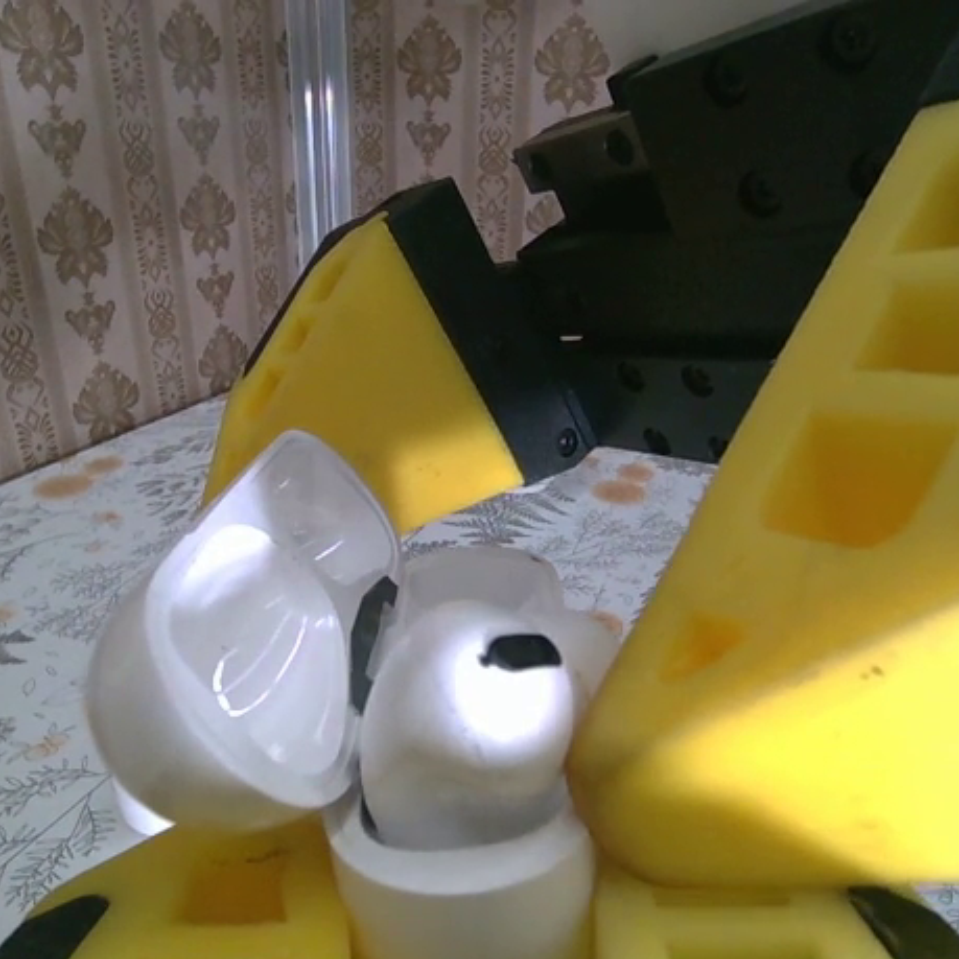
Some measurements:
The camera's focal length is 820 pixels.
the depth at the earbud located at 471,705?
5.7cm
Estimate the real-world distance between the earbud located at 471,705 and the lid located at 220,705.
1.7cm
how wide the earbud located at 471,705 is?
1.5cm
